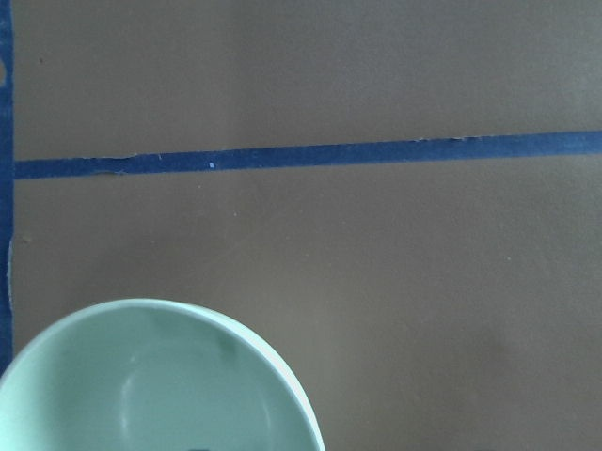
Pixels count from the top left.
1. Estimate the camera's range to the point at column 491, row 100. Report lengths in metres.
approximately 0.199 metres
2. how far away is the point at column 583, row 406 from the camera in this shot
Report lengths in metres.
approximately 0.192 metres
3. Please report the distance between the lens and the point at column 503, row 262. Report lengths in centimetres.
approximately 19.7 centimetres
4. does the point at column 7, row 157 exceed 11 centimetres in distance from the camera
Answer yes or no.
yes
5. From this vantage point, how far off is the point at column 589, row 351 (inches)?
approximately 7.5 inches
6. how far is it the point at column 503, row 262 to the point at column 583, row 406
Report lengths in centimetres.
approximately 7.2 centimetres
